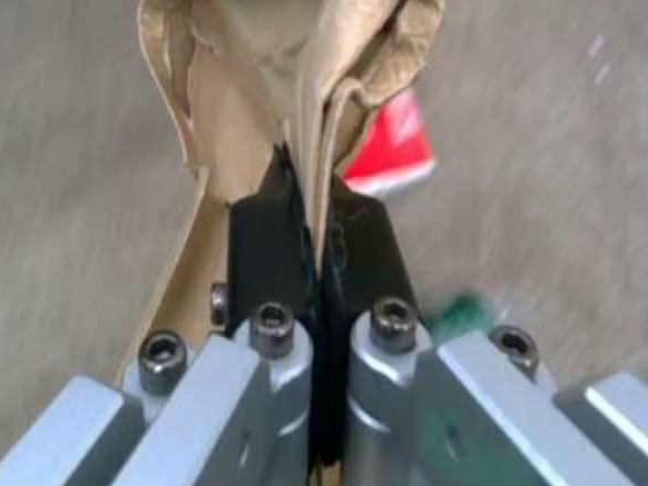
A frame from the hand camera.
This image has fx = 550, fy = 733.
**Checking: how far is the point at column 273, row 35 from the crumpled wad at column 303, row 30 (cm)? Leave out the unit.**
0.9

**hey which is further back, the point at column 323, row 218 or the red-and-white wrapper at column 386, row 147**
red-and-white wrapper at column 386, row 147

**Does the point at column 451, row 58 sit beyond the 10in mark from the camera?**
yes

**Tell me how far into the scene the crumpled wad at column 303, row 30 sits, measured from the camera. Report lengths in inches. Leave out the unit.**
5.3

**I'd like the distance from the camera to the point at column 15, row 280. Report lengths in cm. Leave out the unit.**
39.8

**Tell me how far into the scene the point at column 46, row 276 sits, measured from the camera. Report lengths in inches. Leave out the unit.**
16.0

